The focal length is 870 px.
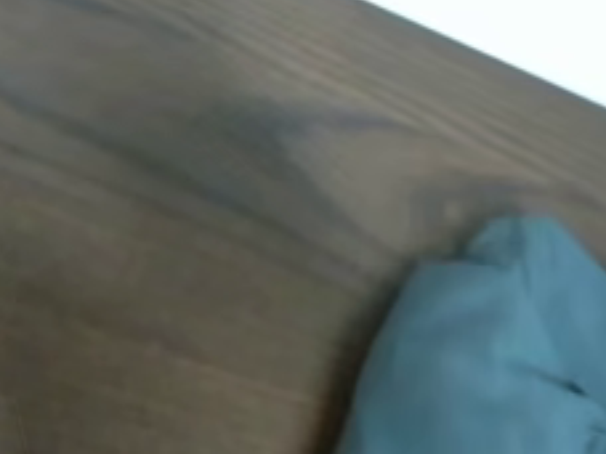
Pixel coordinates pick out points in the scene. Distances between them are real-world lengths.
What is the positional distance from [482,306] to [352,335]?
0.057m

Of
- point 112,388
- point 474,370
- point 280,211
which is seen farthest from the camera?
point 280,211

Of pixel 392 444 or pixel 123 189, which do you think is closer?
pixel 392 444

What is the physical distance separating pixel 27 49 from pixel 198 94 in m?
0.072

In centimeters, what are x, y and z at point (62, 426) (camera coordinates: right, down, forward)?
(-8.6, 7.2, 31.2)

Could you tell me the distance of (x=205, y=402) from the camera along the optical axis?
1.090ft

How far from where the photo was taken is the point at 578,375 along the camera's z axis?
15.11 inches

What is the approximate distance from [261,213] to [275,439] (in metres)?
0.099

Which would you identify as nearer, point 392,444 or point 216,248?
point 392,444

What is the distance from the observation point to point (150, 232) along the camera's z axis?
0.357 meters

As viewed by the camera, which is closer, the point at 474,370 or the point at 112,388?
the point at 112,388

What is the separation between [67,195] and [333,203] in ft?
0.375

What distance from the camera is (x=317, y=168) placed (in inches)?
15.68

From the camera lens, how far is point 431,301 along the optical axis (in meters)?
0.365

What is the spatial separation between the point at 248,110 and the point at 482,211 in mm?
122

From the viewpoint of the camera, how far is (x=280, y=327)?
0.357 metres

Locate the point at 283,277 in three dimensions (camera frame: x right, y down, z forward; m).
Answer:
(-0.008, 0.022, 0.368)

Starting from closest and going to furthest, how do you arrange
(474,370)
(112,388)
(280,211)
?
(112,388) < (474,370) < (280,211)

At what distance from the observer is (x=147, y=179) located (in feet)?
1.205

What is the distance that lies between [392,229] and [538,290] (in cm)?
7.2

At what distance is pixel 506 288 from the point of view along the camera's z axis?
14.60 inches

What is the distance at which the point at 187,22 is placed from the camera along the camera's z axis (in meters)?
0.410

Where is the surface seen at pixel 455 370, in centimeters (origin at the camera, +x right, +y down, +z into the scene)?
(6.3, 5.9, 34.7)
